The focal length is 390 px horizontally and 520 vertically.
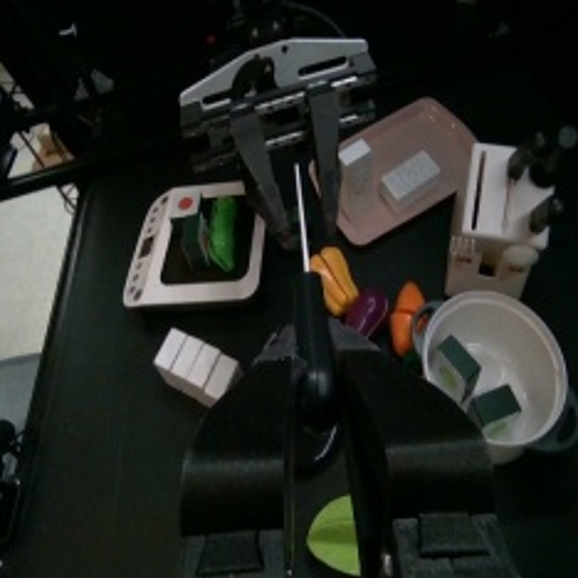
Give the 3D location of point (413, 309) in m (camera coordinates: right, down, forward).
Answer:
(0.132, 0.017, 0.409)

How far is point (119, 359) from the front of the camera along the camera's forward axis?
481 millimetres

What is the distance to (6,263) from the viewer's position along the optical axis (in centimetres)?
154.7

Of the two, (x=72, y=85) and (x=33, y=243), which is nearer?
(x=72, y=85)

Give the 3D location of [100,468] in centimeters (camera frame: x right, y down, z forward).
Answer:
(-20.3, 14.4, 41.5)

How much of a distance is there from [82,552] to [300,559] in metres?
0.213

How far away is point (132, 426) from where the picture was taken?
1.421ft

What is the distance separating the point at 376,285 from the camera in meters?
0.471

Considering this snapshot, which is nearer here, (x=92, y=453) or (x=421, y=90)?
(x=92, y=453)

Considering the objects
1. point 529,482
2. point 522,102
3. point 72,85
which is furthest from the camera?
point 72,85

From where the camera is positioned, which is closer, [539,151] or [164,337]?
[539,151]

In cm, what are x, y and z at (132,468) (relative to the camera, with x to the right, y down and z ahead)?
(-16.6, 14.2, 40.9)

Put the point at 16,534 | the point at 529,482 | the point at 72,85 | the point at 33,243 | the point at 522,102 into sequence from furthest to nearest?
the point at 33,243 > the point at 72,85 > the point at 522,102 > the point at 16,534 > the point at 529,482

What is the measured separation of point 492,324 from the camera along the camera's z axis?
38.4cm

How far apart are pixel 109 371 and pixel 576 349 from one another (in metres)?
0.526

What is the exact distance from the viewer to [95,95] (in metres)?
0.726

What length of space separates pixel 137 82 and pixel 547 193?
0.689 m

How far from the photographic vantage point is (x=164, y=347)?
1.413 feet

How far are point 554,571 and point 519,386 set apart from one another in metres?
0.122

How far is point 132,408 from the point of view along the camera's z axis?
0.444 metres

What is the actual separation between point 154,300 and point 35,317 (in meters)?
1.178

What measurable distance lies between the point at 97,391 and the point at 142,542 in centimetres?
15.7

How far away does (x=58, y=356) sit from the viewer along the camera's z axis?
0.499 m
